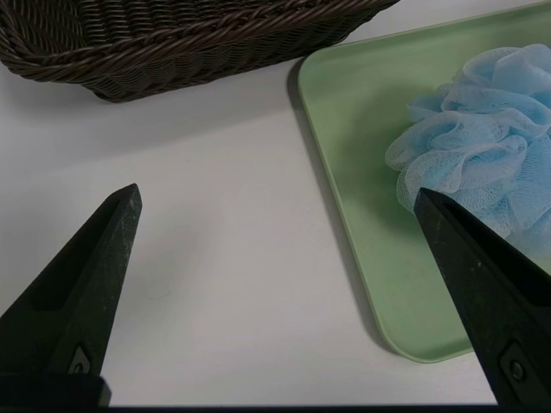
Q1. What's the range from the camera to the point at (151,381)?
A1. 25.9 centimeters from the camera.

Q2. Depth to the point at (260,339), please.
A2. Depth: 27.4 centimeters.

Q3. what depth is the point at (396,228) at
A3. Roughly 30.5 centimeters from the viewpoint.

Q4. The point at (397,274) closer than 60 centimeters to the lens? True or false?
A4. True

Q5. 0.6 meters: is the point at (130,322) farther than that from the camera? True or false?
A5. False

